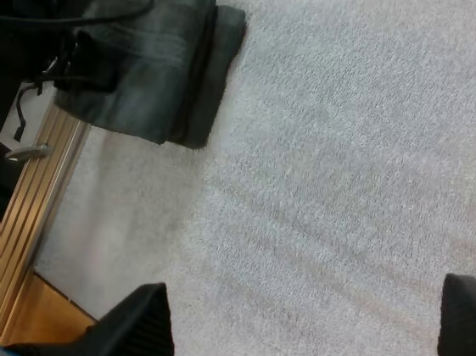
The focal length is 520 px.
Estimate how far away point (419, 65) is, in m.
0.434
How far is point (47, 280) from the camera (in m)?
0.623
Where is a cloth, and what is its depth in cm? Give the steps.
Location: (229, 34)
Endpoints: (186, 146), (236, 8)
Span in the image = sqrt((236 - 186)**2 + (146 - 8)**2) = 147 px
Real span ~ 14.9 cm
Depth = focal length * real span / span in the image = 520 * 14.9 / 147 = 52.7 cm
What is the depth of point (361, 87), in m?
0.459
